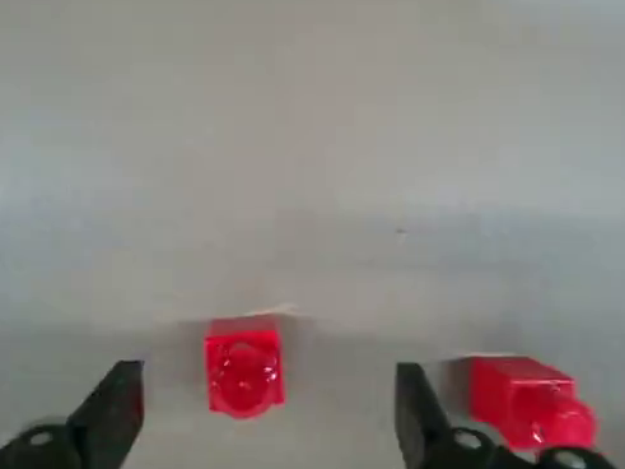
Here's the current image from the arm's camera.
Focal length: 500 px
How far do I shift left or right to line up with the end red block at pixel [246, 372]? Looks like 0.013 metres to the left.
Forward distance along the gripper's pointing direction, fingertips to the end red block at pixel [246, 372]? About 0.037 metres along the axis.
